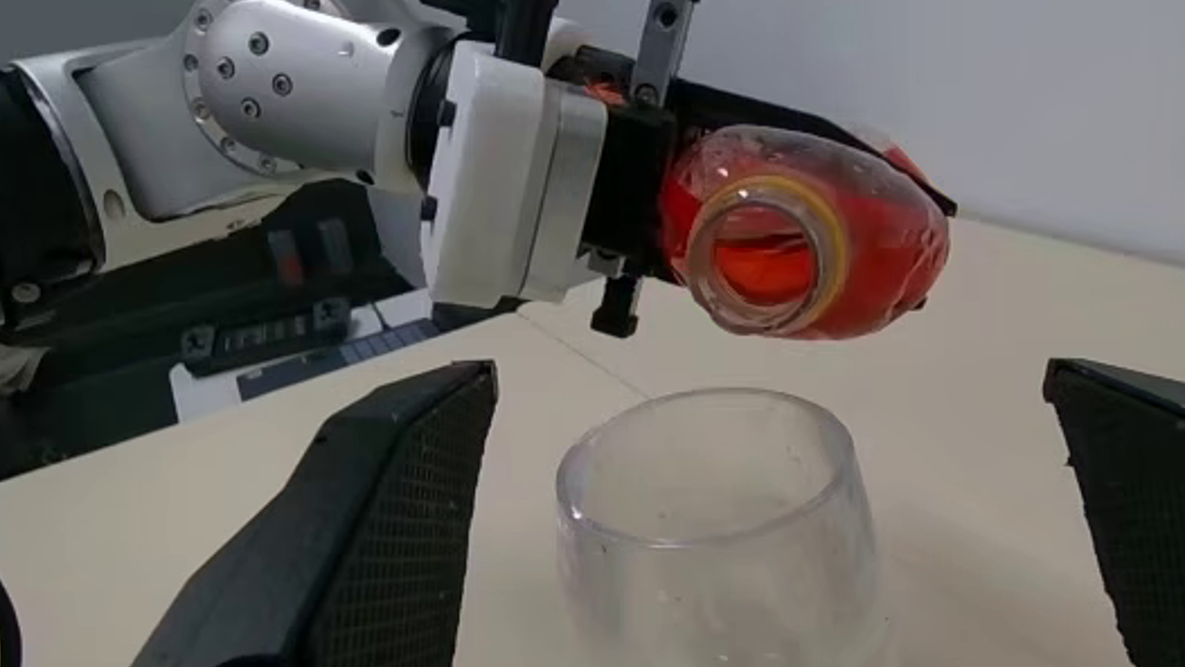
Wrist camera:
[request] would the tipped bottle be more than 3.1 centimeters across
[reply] Yes.
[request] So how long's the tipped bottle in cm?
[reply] 6.8 centimeters.
